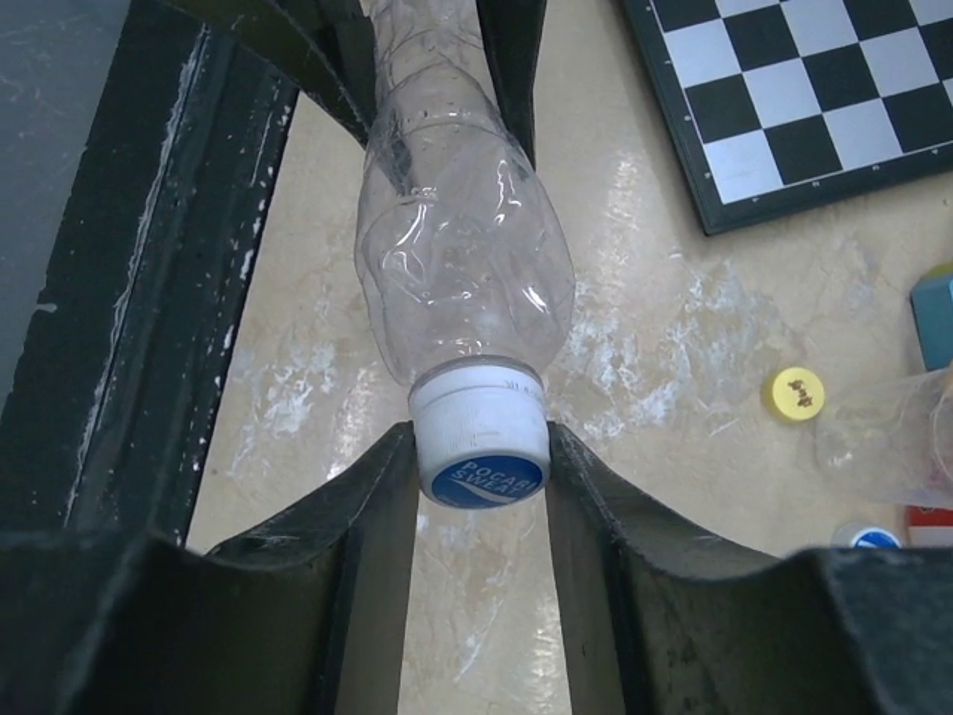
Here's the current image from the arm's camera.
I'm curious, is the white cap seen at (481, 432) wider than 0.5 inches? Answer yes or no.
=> yes
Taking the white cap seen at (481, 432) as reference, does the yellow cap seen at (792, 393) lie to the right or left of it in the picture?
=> right
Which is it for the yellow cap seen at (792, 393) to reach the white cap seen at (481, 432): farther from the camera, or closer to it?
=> closer
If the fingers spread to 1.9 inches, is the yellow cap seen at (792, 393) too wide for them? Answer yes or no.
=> no
